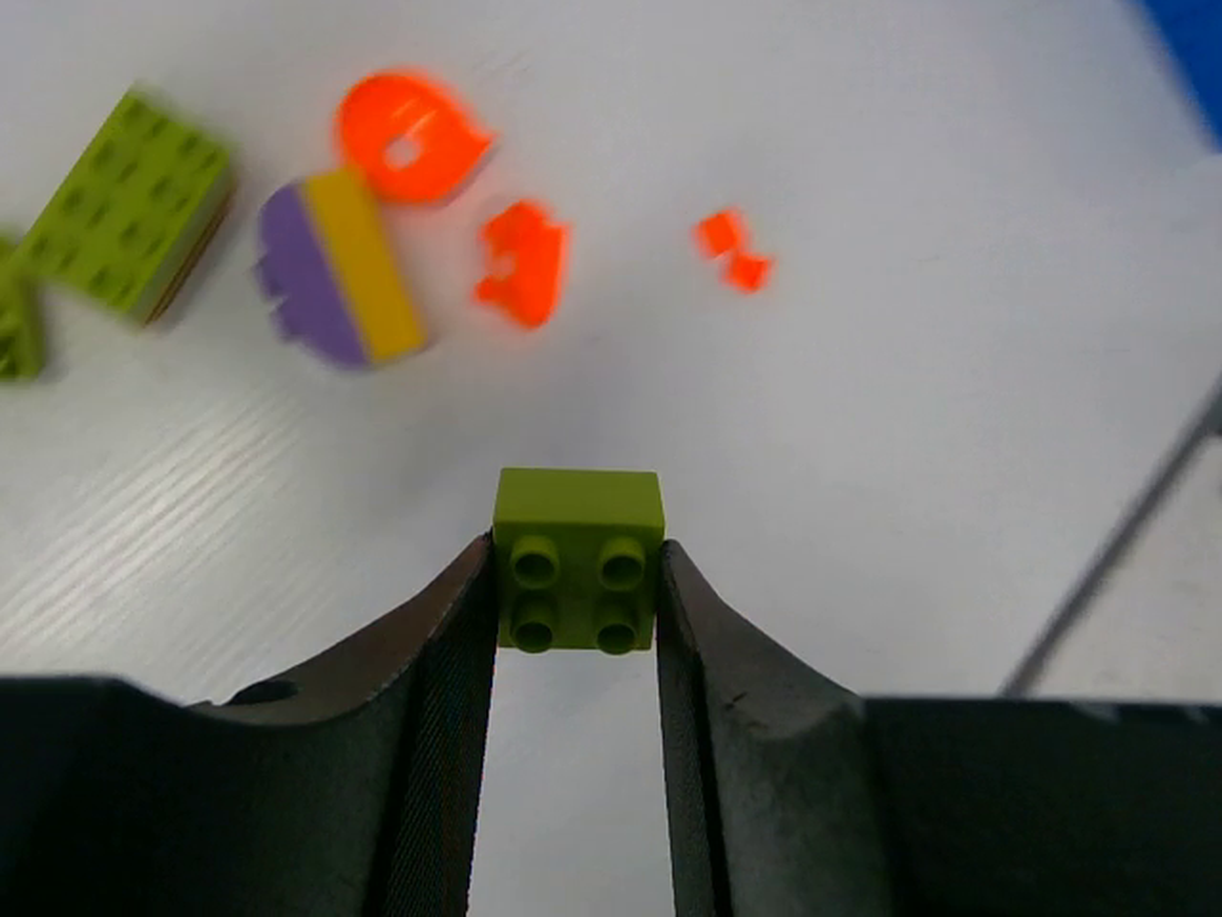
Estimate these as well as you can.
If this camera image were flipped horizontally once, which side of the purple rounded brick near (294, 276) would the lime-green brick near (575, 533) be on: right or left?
left
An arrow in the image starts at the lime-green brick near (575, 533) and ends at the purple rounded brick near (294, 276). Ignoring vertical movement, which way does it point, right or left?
left
